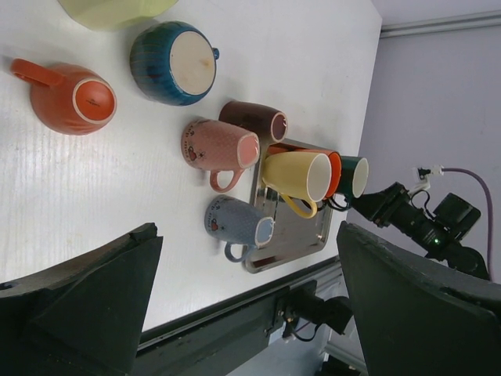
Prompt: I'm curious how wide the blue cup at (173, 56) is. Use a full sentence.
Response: The blue cup at (173, 56) is roughly 3.6 inches across.

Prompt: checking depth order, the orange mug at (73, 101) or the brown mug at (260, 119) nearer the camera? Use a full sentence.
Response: Of the brown mug at (260, 119) and the orange mug at (73, 101), the one nearer the lens is the orange mug.

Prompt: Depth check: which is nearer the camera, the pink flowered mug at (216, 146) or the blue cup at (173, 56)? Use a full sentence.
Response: Of the pink flowered mug at (216, 146) and the blue cup at (173, 56), the shallower in depth is the blue cup.

